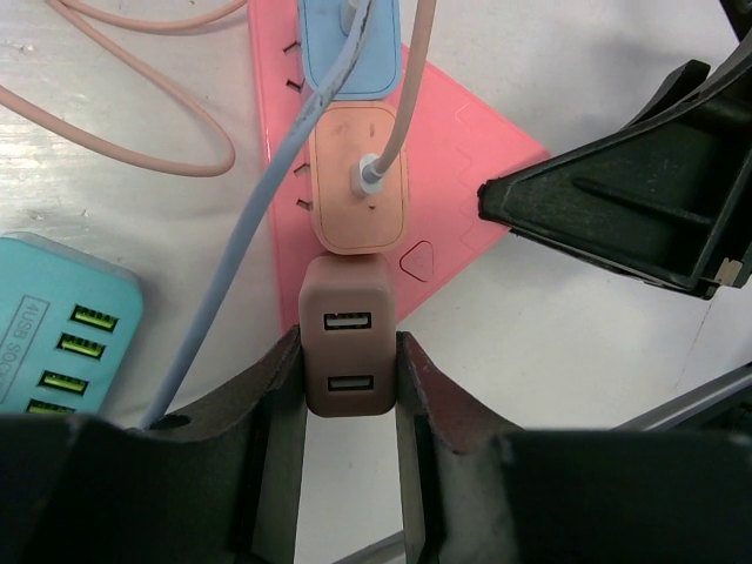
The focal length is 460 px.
**Question:** What horizontal direction, left or right, takes the teal USB hub to the pink power strip in this picture?
**Answer:** right

**Question:** Which direction, right or left, gets the teal USB hub over to the mauve two-port USB charger seen at x=349, y=353?
**Answer:** right

**Question:** in the picture, is the orange charger seen at x=357, y=176 down or up relative to the mauve two-port USB charger seen at x=349, y=353?
**Answer:** up

**Question:** Horizontal direction for moving the blue charger seen at x=322, y=42 to the teal USB hub? (left/right)
**Answer:** left

**Question:** Would you say the mauve two-port USB charger seen at x=349, y=353 is farther from the viewer than the pink power strip, or closer to the viewer?
**Answer:** closer

**Question:** Toward the teal USB hub: must the orange charger seen at x=357, y=176 shift left or right in the frame?
**Answer:** left

